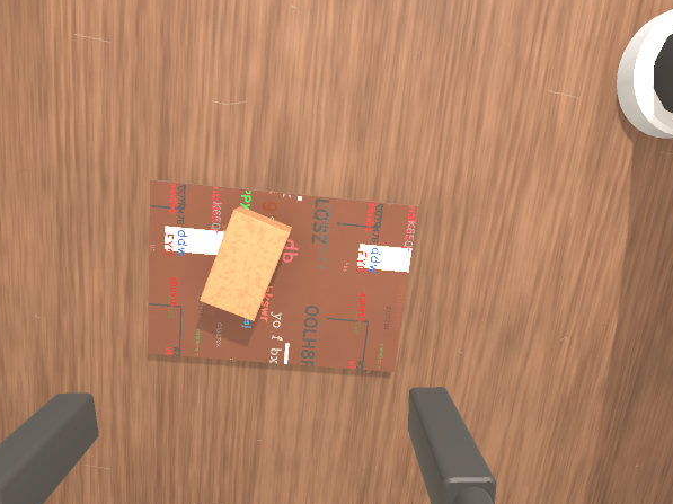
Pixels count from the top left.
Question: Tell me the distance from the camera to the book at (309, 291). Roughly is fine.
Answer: Measured from the camera, the book at (309, 291) is 327 millimetres away.

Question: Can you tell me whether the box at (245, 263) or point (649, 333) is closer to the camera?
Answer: Of the two, the box at (245, 263) and point (649, 333), the one nearest the camera is the box at (245, 263).

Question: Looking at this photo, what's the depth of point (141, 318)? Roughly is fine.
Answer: The camera sees point (141, 318) at a depth of 333 millimetres.

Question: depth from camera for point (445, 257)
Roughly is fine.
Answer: Looking through the camera, point (445, 257) is about 337 millimetres away.

